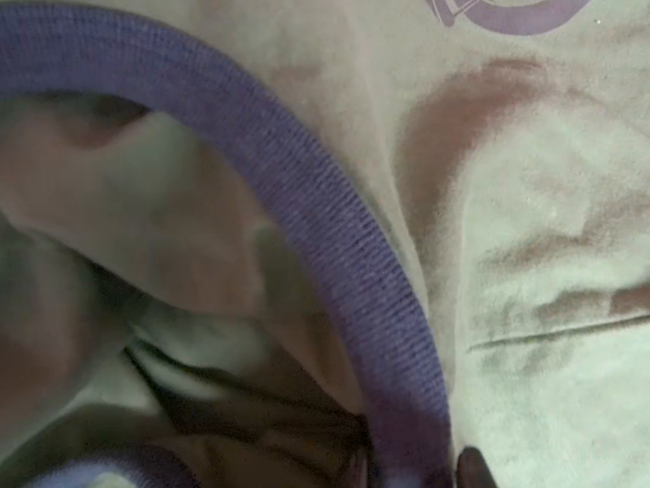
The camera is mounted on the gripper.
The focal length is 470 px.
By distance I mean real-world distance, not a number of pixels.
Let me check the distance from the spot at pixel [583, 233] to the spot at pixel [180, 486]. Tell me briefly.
131 millimetres or so.
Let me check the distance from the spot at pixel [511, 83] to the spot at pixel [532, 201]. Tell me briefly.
53 millimetres or so.
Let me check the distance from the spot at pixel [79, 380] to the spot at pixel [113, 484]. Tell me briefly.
37 millimetres or so.
